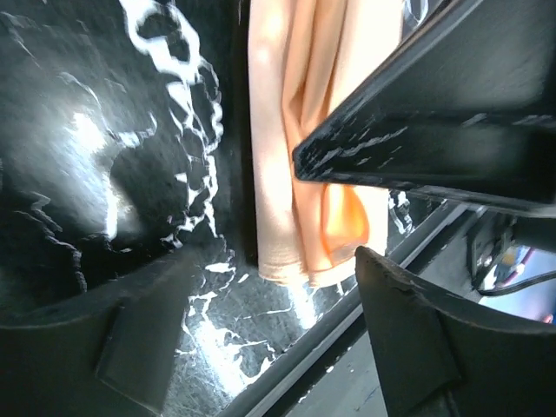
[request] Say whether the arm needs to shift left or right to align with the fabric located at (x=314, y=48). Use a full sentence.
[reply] Relative to the end effector, the fabric located at (x=314, y=48) falls on the right.
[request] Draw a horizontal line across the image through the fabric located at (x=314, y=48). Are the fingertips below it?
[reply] Yes.
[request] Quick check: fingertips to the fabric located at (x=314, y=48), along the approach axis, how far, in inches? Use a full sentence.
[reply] Depth-wise, along the approach, the fabric located at (x=314, y=48) lies in front of the fingers by 2.9 in.
